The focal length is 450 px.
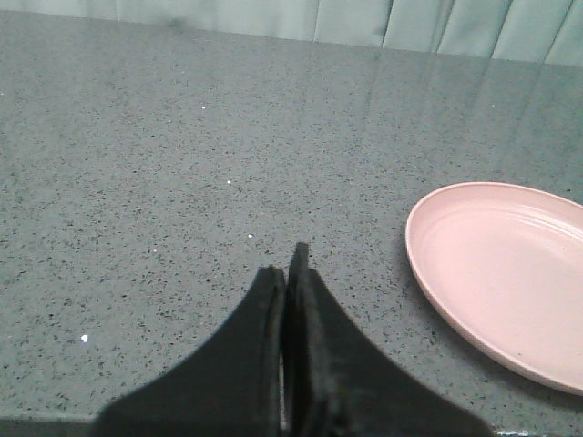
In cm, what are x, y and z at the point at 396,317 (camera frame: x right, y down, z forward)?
(7.0, 8.0, 30.0)

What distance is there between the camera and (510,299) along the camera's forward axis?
0.32 metres

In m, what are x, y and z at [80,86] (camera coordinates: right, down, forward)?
(-0.249, -0.131, 0.530)

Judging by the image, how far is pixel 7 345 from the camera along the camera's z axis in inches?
10.18

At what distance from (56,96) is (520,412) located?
0.53 metres

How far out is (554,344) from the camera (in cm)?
29.0

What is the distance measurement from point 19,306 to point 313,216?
21.8cm

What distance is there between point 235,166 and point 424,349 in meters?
0.24

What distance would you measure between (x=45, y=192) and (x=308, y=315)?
0.35 meters

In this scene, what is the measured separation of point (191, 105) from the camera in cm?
52.1

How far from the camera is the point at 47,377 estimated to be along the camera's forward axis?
24.5 centimetres

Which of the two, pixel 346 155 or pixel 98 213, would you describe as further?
pixel 346 155

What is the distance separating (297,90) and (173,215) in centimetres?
28.9

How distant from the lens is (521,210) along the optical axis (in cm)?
39.4

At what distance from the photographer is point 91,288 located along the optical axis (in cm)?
29.7

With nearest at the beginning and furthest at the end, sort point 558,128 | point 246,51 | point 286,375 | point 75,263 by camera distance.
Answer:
point 286,375, point 75,263, point 558,128, point 246,51

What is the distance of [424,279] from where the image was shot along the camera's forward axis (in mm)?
321

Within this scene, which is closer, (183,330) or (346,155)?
(183,330)

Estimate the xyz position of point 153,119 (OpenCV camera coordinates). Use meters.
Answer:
(-0.150, -0.085, 0.485)

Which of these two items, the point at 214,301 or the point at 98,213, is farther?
the point at 98,213

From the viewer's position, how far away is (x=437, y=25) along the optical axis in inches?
28.91

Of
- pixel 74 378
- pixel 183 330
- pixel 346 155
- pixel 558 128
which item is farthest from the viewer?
pixel 558 128

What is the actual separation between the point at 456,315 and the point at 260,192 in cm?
18.9
